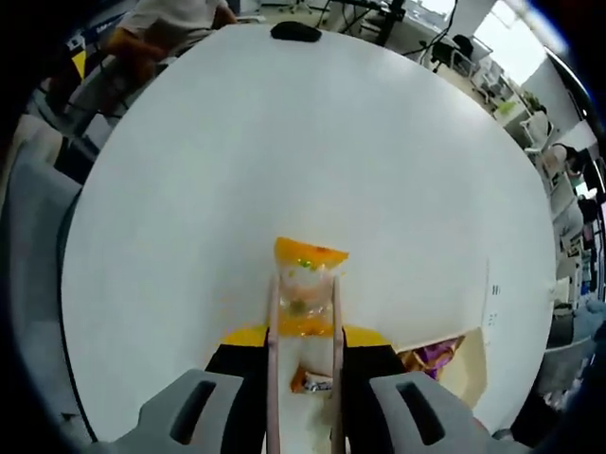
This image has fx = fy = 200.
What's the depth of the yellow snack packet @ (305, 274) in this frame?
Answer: about 135 millimetres
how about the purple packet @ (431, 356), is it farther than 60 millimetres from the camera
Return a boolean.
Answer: true
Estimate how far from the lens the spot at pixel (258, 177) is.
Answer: about 168 millimetres
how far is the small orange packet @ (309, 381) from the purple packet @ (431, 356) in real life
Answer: about 107 millimetres
